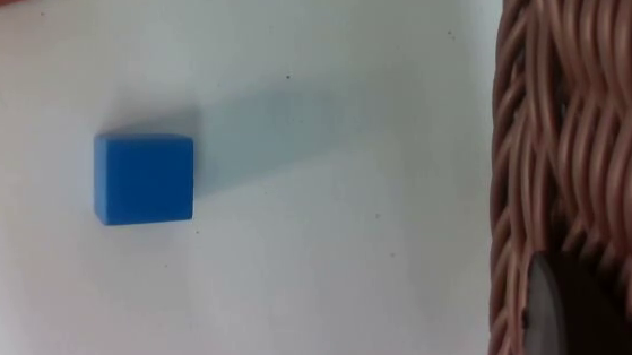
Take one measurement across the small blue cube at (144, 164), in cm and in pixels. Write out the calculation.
Actual size ≈ 3.0 cm
Edge pixels: (144, 133), (144, 223)
Size in pixels = 223 − 133 = 90 px
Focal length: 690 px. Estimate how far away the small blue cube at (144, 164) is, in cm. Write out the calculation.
Depth = focal length × actual size / size in pixels = 690 × 3.0 / 90 = 23.0 cm
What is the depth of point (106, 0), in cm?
25.4
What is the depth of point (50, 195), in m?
0.245
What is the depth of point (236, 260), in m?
0.274
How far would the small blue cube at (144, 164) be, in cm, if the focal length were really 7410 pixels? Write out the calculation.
Depth = focal length × actual size / size in pixels = 7410 × 3.0 / 90 = 247.0 cm
